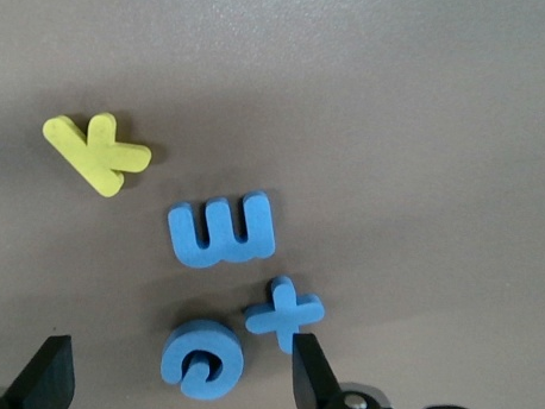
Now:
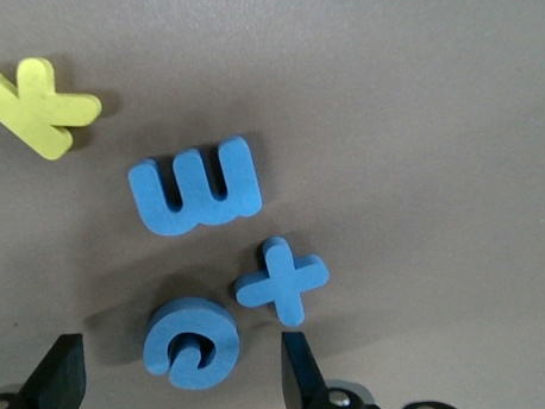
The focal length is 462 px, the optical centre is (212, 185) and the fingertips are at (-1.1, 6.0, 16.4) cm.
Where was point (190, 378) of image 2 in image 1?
[199, 389]
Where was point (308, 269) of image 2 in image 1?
[308, 306]
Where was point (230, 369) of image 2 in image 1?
[233, 384]
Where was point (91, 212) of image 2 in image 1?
[131, 241]
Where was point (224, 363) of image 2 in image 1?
[229, 378]
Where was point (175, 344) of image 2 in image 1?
[189, 359]
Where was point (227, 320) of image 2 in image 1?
[235, 342]
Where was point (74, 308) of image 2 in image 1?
[105, 319]
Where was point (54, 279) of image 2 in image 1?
[92, 293]
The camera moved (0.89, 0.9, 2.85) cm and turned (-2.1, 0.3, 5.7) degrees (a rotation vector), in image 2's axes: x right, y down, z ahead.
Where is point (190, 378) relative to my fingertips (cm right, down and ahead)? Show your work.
Match in image 1: (199, 389)
Lens distortion: small
Without the rotation = (199, 389) rotated by (2.1, -0.3, -5.7) degrees = (216, 370)
Disparity in x = 216 − 190 = 26 px
Pixels from centre = 216 − 212 = 4 px
Depth = (focal length × move right − pixels from centre × move ahead) ÷ disparity = (462 × 0.89 − 4 × 2.85) ÷ 26 = (411.18 − 11.4) ÷ 26 = 399.78 ÷ 26 = 15.4 cm
Right of the camera = (x − centre x) × depth ÷ focal length = (190 − 212) × 15.4 ÷ 462 = -0.7 cm
Down from the camera = (y − centre y) × depth ÷ focal length = (378 − 185) × 15.4 ÷ 462 = 6.4 cm
Offset = (right, down, depth) − fingertips = (-0.7, 6.4, 15.4) − (-1.1, 6.0, 16.4) = (0.4, 0.4, -1.0) cm
Between the fingers? yes
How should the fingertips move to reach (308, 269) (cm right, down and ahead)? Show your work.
Match in image 1: (308, 306)
Lens distortion: small
Without the rotation = (308, 306) rotated by (2.1, -0.3, -5.7) degrees = (315, 278)
Disparity in y = 278 − 269 = 9 px, too small to triangulate
Depth ≈ 14.4 cm
Right of the camera = (x − centre x) × depth ÷ focal length = (308 − 212) × 14.4 ÷ 462 = 3.0 cm
Down from the camera = (y − centre y) × depth ÷ focal length = (269 − 185) × 14.4 ÷ 462 = 2.6 cm
Offset = (right, down, depth) − fingertips = (3.0, 2.6, 14.4) − (-1.1, 6.0, 16.4) = (4.1, -3.4, -2.0) cm
Between the fingers? no
